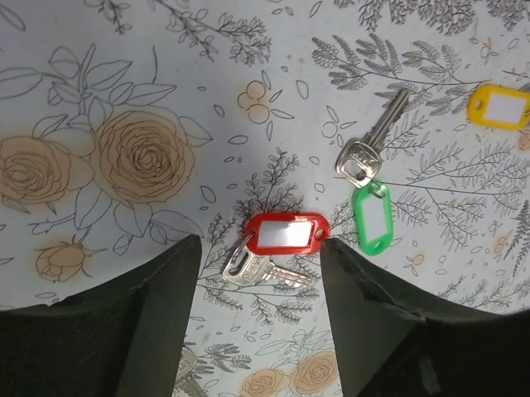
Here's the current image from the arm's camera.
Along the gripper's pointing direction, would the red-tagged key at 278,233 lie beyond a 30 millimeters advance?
No
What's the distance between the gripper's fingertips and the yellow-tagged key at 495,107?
About 155 millimeters
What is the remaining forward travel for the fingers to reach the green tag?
About 31 millimeters
